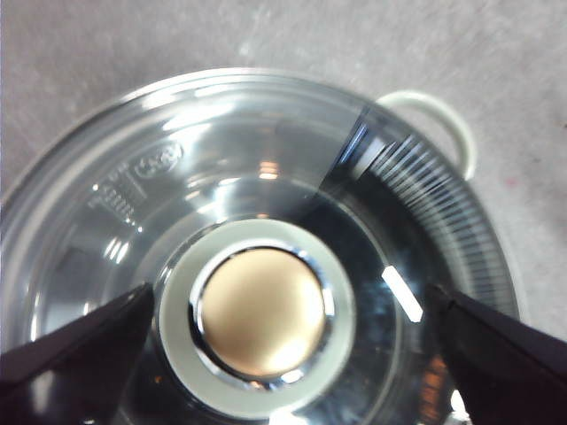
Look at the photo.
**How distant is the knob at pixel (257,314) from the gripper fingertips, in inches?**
0.5 inches

